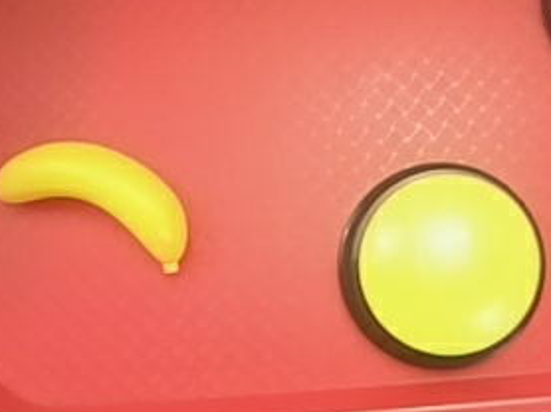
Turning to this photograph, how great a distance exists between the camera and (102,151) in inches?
11.63

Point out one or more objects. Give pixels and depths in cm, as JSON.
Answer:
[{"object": "yellow banana", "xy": [98, 197], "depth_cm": 29.1}, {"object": "round pale-yellow domed push button", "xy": [442, 258], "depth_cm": 25.4}, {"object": "red textured plastic tray", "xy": [377, 48], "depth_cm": 30.1}]

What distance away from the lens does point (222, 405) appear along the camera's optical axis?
0.935ft

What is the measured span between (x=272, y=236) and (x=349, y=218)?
35 millimetres

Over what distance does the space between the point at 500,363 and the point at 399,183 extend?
92mm

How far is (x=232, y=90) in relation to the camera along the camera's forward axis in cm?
30.7

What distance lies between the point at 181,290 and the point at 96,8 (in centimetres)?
13.6

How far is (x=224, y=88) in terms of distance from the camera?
30.8cm

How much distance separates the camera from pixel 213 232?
0.299 m

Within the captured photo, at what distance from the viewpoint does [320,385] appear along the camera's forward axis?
28.3 cm

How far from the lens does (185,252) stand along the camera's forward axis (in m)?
0.299

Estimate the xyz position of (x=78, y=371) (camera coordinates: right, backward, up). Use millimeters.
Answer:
(-88, -298, -73)

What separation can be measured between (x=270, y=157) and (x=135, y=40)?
0.083 metres

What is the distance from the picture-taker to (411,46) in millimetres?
299

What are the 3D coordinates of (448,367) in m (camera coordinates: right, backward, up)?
(0.074, -0.273, -0.070)
